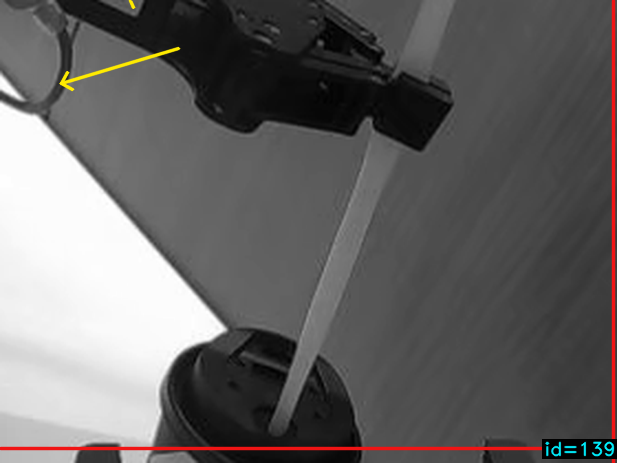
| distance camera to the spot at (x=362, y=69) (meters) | 0.25 |
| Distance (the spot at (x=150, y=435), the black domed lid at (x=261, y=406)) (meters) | 0.14 |
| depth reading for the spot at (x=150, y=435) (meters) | 0.46 |
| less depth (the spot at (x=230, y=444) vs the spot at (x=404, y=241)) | spot at (x=230, y=444) |
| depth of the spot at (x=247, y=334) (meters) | 0.38 |
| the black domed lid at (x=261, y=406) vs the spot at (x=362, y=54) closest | spot at (x=362, y=54) |
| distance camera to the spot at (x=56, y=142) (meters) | 0.70 |
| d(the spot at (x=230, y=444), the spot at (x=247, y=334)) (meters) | 0.06 |
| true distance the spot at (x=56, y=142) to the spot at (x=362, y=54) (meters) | 0.48 |
